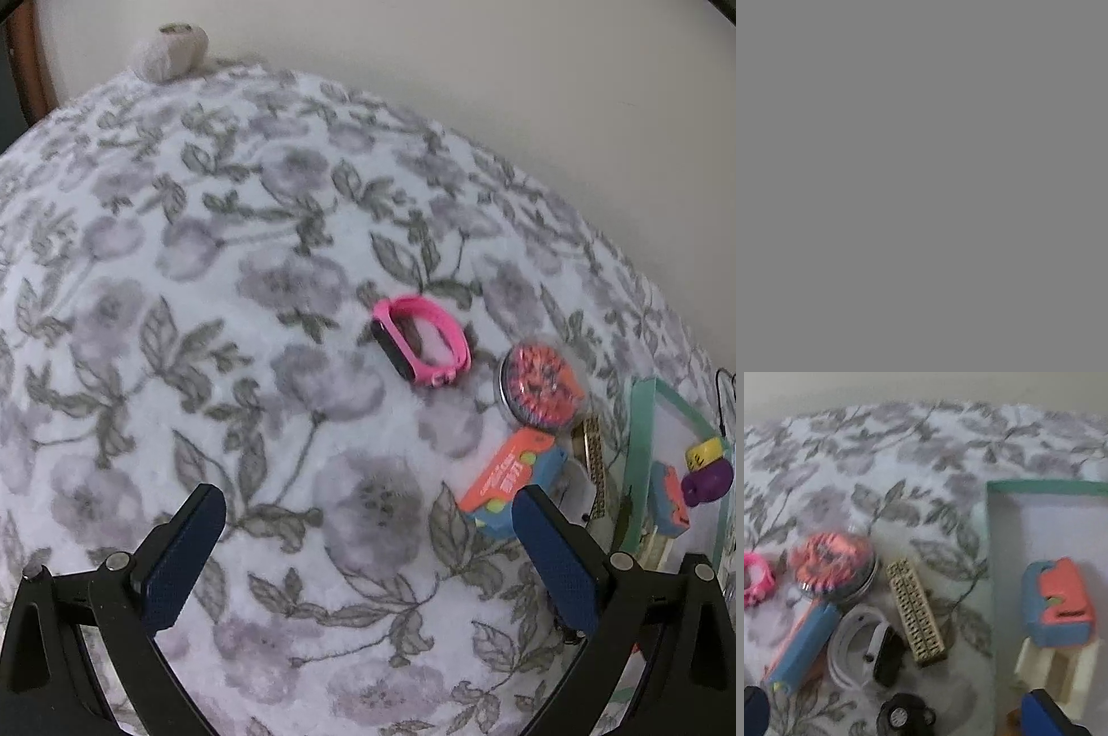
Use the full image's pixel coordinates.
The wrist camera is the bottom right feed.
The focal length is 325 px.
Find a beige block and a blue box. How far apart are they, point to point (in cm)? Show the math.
Beige block: at (917, 618), depth ≈ 21.3 cm
Blue box: at (803, 645), depth ≈ 19.9 cm
Gap across the image ≈ 7.5 cm
Depth gap = 21.3 − 19.9 = 1.4 cm
Straight-line distance = √(gap across the image² + depth gap²) = √(7.5² + 1.4²) = 7.6 cm
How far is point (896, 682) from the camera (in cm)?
20.9
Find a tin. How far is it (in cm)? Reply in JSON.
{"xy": [835, 563], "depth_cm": 23.3}
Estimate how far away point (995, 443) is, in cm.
29.4
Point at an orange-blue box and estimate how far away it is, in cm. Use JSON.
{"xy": [1058, 603], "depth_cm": 16.5}
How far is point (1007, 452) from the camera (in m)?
0.282
